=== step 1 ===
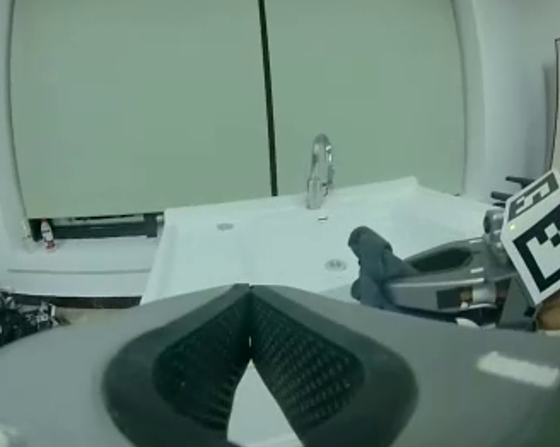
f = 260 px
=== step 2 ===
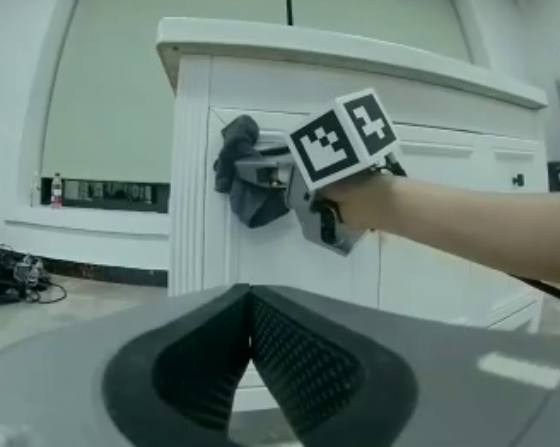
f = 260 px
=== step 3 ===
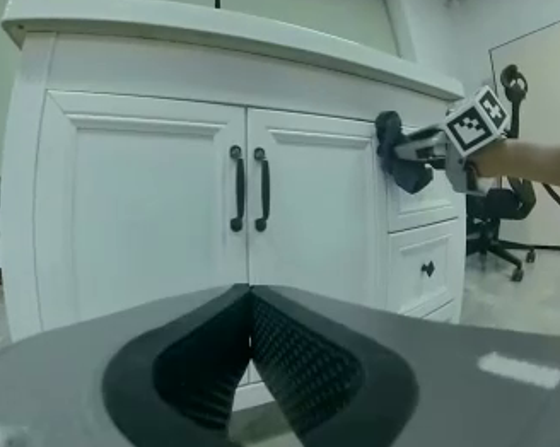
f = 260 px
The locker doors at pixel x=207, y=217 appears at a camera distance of 34 cm.
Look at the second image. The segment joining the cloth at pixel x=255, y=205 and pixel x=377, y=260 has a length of 24 cm.
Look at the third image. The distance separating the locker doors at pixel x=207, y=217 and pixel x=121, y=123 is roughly 17 cm.
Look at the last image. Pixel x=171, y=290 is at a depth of 33 cm.
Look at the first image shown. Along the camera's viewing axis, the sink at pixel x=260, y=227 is 77 cm out.
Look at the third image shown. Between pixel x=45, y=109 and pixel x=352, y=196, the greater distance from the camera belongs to pixel x=352, y=196.
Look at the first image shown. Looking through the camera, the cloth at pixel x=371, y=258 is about 27 cm away.
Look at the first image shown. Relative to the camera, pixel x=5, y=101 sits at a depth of 92 cm.
